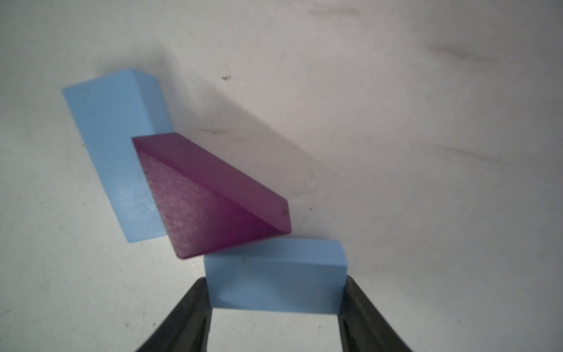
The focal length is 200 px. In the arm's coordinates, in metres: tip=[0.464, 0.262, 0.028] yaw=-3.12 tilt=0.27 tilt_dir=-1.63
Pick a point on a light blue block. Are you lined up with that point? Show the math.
Light blue block: pixel (276, 275)
Going straight down, the gripper lands at: (277, 288)
Offset right in the picture ≈ -0.001 m
Offset up in the picture ≈ 0.013 m
Picture right, in the arm's axes = (cos(yaw), sin(yaw)) = (cos(-3.12), sin(-3.12)) = (-1.000, -0.022)
Picture up, in the arm's axes = (-sin(yaw), cos(yaw)) = (0.022, -1.000)
Move = offset right × picture right + offset up × picture up = -0.001 × (-1.000, -0.022) + 0.013 × (0.022, -1.000) = (0.001, -0.013) m
Goal = tip + move = (0.464, 0.262) + (0.001, -0.013) = (0.465, 0.249) m
Distance to move = √(0.001² + (-0.013)²) = 0.013 m
Lined up (within 0.02 m)? 0.013 < 0.02, so yes
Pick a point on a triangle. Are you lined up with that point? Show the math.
Triangle: pixel (210, 198)
Going straight down, the gripper lands at: (277, 288)
Offset right in the picture ≈ -0.023 m
Offset up in the picture ≈ 0.049 m
Picture right, in the arm's axes = (cos(yaw), sin(yaw)) = (cos(-3.12), sin(-3.12)) = (-1.000, -0.022)
Picture up, in the arm's axes = (-sin(yaw), cos(yaw)) = (0.022, -1.000)
Move = offset right × picture right + offset up × picture up = -0.023 × (-1.000, -0.022) + 0.049 × (0.022, -1.000) = (0.024, -0.048) m
Goal = tip + move = (0.464, 0.262) + (0.024, -0.048) = (0.488, 0.214) m
Distance to move = √(0.024² + (-0.048)²) = 0.054 m
Lined up (within 0.02 m)? 0.054 ≥ 0.02, so no
